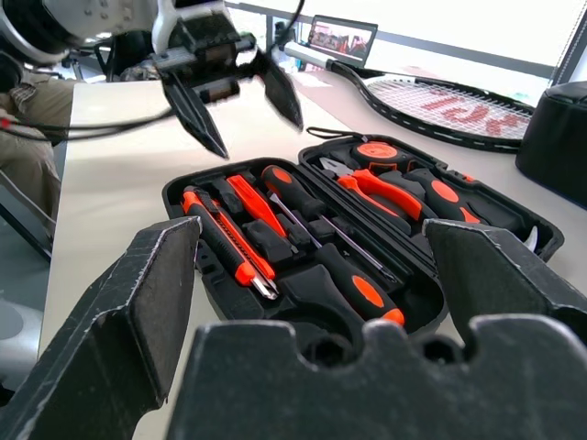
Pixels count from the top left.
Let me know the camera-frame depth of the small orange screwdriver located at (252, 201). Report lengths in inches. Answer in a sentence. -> The small orange screwdriver located at (252, 201) lies at roughly 13.2 in from the camera.
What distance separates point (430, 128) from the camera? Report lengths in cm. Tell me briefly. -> Point (430, 128) is at a depth of 53.3 cm.
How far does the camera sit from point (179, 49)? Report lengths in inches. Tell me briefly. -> Along the camera's viewing axis, point (179, 49) is 10.2 in out.
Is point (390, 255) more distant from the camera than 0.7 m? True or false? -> false
